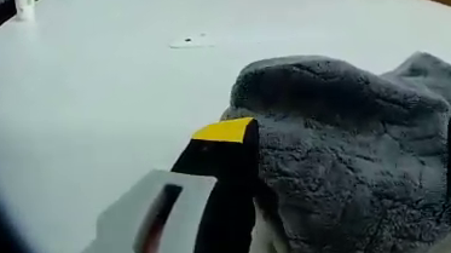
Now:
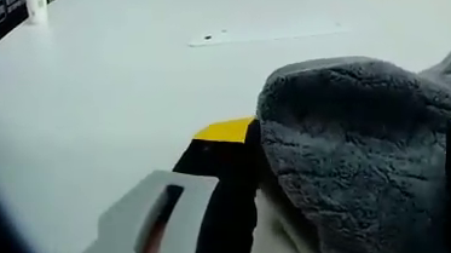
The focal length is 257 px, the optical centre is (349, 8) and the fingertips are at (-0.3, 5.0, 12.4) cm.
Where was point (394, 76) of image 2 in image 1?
[348, 73]
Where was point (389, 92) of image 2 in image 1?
[342, 86]
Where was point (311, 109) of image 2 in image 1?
[277, 99]
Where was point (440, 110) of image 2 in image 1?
[389, 104]
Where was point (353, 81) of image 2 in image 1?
[311, 76]
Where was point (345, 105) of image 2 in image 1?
[305, 96]
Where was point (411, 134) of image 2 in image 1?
[360, 123]
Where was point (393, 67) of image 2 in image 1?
[348, 65]
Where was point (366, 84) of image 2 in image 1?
[322, 78]
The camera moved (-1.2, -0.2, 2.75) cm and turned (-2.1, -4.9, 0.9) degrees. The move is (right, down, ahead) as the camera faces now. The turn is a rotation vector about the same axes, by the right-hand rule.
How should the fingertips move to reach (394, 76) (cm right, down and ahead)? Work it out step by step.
In image 1: (348, 73)
Lens distortion: too large to triangulate
Depth by eye ≈ 14.6 cm
Right of the camera ≈ 2.7 cm
Down from the camera ≈ 4.0 cm
From the fingertips = (right, down, depth) − fingertips = (2.7, 4.0, 14.6) − (-0.3, 5.0, 12.4) = (3.0, -1.0, 2.2) cm
Would the fingertips close on that exact spot? no
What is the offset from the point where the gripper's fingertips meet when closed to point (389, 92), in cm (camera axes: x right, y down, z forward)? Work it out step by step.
In image 1: (342, 86)
Lens distortion: too large to triangulate
Depth by eye ≈ 13.9 cm
Right of the camera ≈ 2.3 cm
Down from the camera ≈ 4.8 cm
From the fingertips = (right, down, depth) − fingertips = (2.3, 4.8, 13.9) − (-0.3, 5.0, 12.4) = (2.6, -0.2, 1.5) cm
Would the fingertips close on that exact spot? maybe
